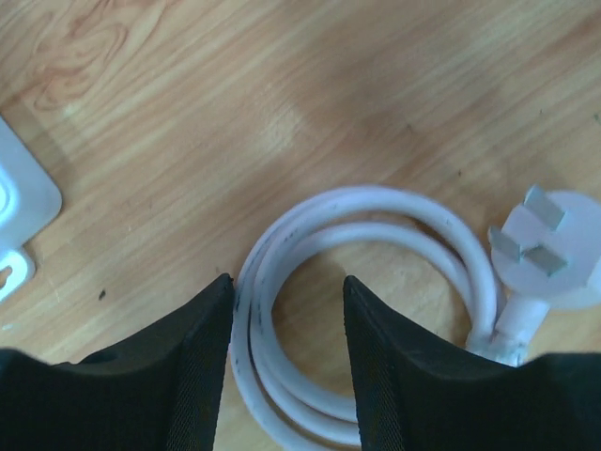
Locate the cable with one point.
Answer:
(374, 212)

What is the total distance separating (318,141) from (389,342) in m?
0.090

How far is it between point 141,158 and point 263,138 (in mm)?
48

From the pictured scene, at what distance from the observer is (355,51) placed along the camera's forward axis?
0.503ft

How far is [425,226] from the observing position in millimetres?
153

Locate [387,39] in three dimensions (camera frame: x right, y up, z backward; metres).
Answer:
(0.033, 0.070, -0.153)

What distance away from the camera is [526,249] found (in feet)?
0.438

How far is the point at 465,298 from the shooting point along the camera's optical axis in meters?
0.150

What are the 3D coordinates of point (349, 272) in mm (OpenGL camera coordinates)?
(18, -18, -154)

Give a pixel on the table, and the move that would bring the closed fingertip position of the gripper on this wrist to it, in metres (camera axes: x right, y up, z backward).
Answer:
(261, 85), offset (-0.011, 0.073, -0.005)

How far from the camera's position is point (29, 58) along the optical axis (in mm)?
154

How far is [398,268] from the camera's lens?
15.4 centimetres

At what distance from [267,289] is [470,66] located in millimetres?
112

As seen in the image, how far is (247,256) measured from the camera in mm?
154

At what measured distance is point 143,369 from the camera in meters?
0.061

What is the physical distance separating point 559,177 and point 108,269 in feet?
0.573
